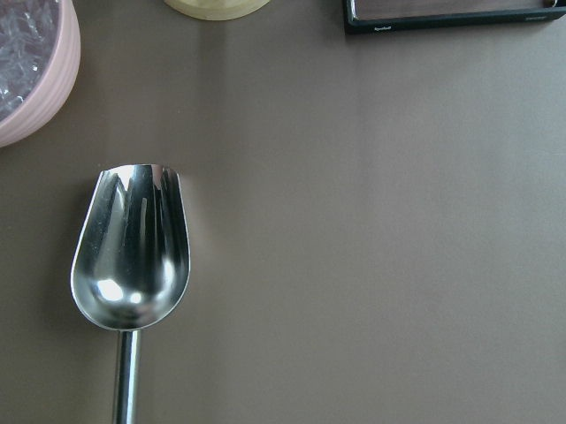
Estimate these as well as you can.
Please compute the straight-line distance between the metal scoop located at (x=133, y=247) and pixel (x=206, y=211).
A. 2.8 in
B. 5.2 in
A
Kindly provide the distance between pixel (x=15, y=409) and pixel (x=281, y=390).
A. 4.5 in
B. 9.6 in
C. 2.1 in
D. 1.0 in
B
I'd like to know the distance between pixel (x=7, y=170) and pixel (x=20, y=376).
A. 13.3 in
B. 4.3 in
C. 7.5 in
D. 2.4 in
C
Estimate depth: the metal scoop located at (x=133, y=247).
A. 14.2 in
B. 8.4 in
A
